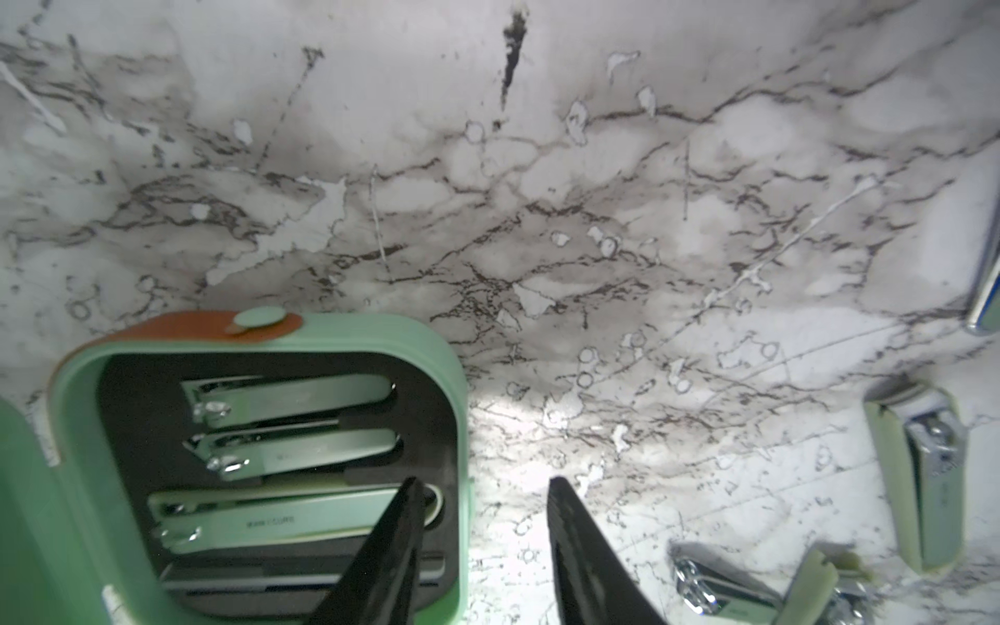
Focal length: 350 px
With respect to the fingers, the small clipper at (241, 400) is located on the left.
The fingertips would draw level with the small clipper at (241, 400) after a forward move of 0.009 m.
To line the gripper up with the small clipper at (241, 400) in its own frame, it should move 0.066 m to the left and 0.025 m up.
